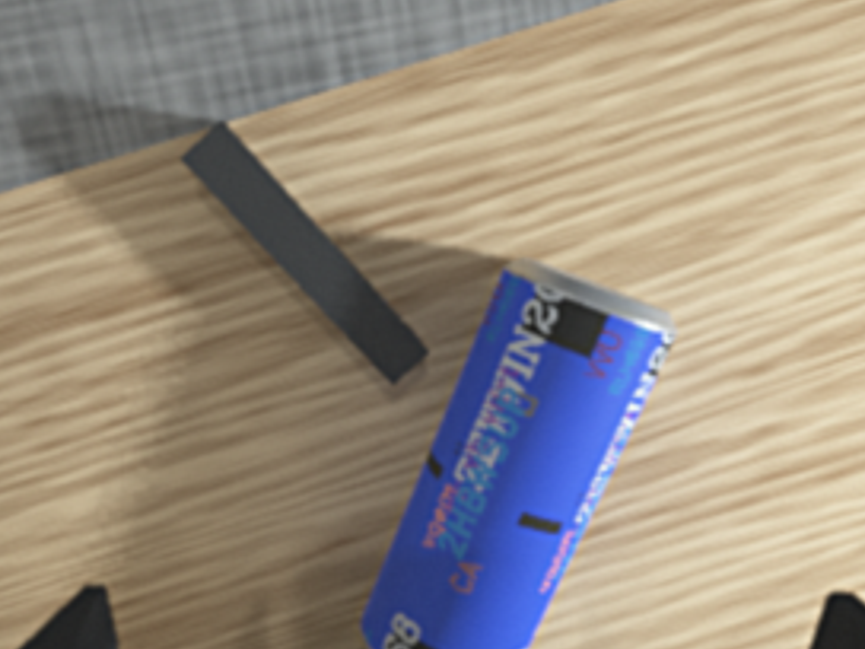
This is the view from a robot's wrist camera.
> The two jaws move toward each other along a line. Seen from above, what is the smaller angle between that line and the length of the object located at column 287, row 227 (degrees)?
about 49°
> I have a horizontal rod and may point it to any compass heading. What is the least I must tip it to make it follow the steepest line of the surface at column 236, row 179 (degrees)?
about 0°
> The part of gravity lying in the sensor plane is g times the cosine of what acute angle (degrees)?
about 73°
